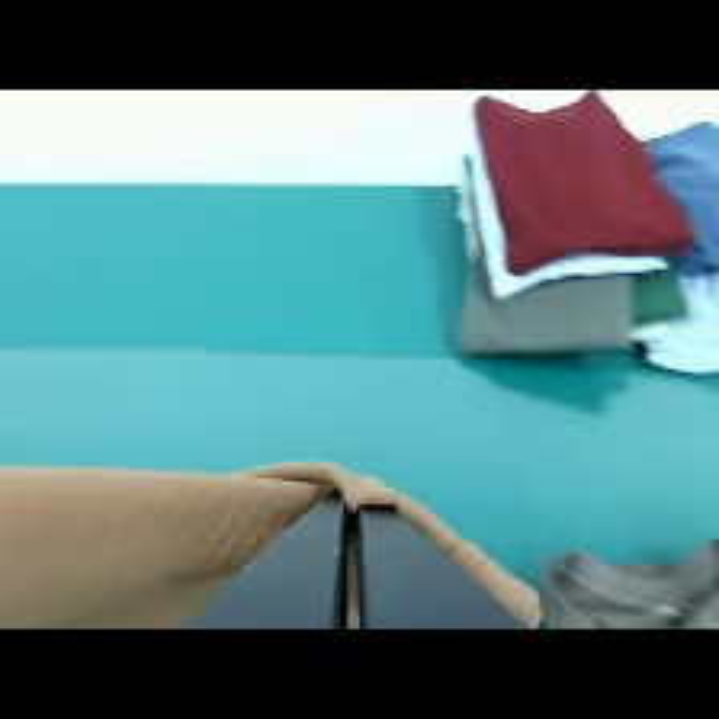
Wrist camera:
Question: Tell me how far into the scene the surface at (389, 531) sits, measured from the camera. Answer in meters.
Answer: 0.150 meters

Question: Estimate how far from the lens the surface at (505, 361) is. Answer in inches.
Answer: 32.0 inches

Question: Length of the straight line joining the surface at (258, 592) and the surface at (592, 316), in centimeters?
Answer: 76.0 centimeters

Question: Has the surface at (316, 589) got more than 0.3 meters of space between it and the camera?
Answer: No

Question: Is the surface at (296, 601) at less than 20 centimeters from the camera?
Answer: Yes

